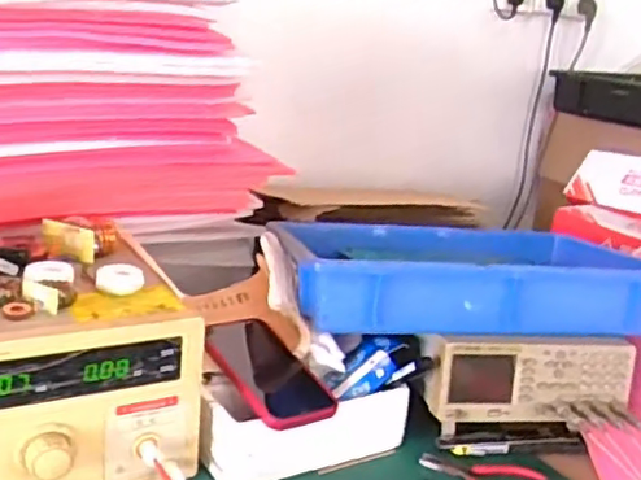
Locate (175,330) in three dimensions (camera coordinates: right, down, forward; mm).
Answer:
(-124, 77, 658)

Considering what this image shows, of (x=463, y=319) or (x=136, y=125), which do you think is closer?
(x=463, y=319)

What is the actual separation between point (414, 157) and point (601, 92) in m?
0.436

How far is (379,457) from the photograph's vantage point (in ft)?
2.539

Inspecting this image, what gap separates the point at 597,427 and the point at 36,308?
0.534 m

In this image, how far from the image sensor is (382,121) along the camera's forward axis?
1663 mm

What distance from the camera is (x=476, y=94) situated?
1518mm

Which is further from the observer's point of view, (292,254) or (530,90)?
(530,90)

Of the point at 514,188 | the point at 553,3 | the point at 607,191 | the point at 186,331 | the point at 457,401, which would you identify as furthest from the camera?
the point at 514,188

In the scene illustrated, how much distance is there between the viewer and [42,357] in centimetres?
60.3

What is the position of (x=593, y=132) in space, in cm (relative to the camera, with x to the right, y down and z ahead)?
(50.1, -19.6, 139.7)

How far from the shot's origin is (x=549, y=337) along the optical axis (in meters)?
0.773

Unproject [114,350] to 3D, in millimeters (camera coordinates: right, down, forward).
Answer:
(-169, 91, 634)

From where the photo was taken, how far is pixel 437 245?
3.248 feet

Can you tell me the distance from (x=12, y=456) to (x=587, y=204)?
3.102 ft

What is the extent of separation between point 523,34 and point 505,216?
1.255ft

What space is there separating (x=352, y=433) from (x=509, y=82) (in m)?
0.957

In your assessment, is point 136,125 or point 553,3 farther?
point 553,3

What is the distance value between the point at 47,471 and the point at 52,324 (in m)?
0.116

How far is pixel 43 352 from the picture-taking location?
0.604 m

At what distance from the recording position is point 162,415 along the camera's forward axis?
67.2 cm

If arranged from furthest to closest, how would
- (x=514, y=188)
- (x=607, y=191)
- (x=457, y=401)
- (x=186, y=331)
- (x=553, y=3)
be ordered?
1. (x=514, y=188)
2. (x=553, y=3)
3. (x=607, y=191)
4. (x=457, y=401)
5. (x=186, y=331)

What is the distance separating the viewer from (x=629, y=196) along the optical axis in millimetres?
1221
